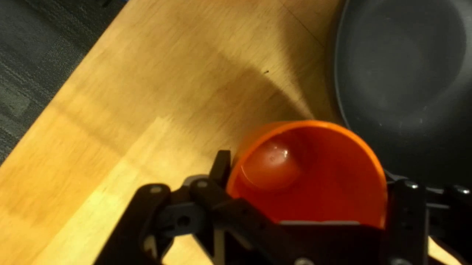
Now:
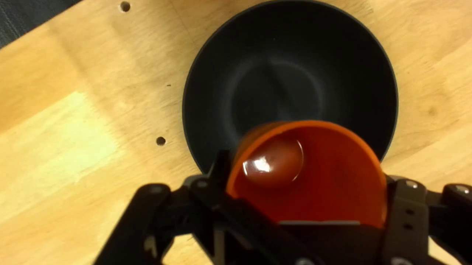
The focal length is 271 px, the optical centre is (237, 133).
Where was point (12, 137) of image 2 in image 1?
[104, 193]
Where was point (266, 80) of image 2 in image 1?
[388, 24]
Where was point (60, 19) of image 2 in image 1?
[112, 34]
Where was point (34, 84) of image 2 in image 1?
[108, 124]
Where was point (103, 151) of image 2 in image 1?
hidden
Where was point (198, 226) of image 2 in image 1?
on the gripper
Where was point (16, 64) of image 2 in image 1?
[79, 107]
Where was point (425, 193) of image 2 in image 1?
on the gripper
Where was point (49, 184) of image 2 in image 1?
hidden
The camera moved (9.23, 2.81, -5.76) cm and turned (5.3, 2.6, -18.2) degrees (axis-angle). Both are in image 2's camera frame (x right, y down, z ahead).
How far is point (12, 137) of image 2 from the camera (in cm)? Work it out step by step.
In image 1: (104, 193)
Lens distortion: small
Without the rotation = (104, 193) rotated by (-5.3, -2.6, 18.2) degrees = (69, 172)
Parallax in x = 69 - 12 = 57 px
Pixels from centre = 69 - 237 = -168 px
Depth = (focal length * move right - pixels from centre * move ahead) / parallax = (271 * 9.23 - (-168) * (-5.76)) / 57 = (2501.33 - 967.68) / 57 = 1533.65 / 57 = 26.9 cm
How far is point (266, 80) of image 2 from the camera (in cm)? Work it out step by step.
In image 1: (388, 24)
Lens distortion: small
Without the rotation = (388, 24) rotated by (-5.3, -2.6, 18.2) degrees = (390, 102)
Parallax in x = 390 - 266 = 124 px
Pixels from centre = 390 - 237 = 153 px
Depth = (focal length * move right - pixels from centre * move ahead) / parallax = (271 * 9.23 - 153 * (-5.76)) / 124 = (2501.33 - (-881.28)) / 124 = 3382.61 / 124 = 27.3 cm
